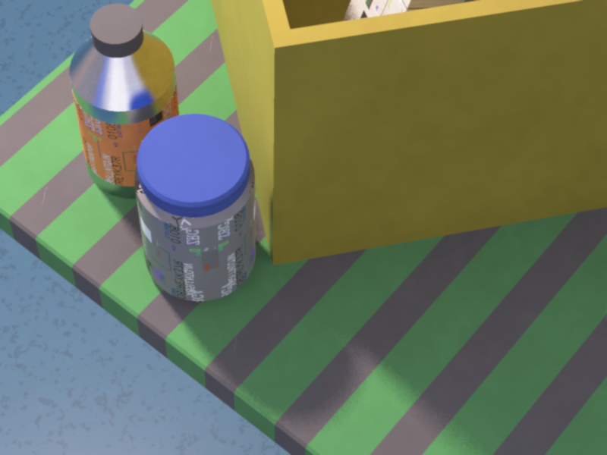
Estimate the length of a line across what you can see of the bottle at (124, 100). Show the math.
Real size ≈ 6.2 cm
Endpoints: (75, 105), (177, 96)
Size in the image = √((177 − 75)² + (105 − 96)²) = 102 px
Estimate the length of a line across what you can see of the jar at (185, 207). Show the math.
Real size ≈ 6.8 cm
Endpoints: (138, 208), (255, 206)
Size in the image = √((255 − 138)² + (208 − 206)²) = 117 px
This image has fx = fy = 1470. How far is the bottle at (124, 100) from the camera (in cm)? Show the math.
Depth = focal length × real size ÷ size in the image = 1470 × 6.2 ÷ 102 = 89.4 cm
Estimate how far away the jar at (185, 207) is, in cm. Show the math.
Depth = focal length × real size ÷ size in the image = 1470 × 6.8 ÷ 117 = 85.4 cm
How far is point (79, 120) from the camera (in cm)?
90.7
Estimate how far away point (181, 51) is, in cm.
101.3
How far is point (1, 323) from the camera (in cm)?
173.3
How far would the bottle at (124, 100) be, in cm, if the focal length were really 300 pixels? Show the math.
Depth = focal length × real size ÷ size in the image = 300 × 6.2 ÷ 102 = 18.2 cm
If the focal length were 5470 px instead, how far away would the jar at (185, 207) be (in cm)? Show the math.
Depth = focal length × real size ÷ size in the image = 5470 × 6.8 ÷ 117 = 317.9 cm
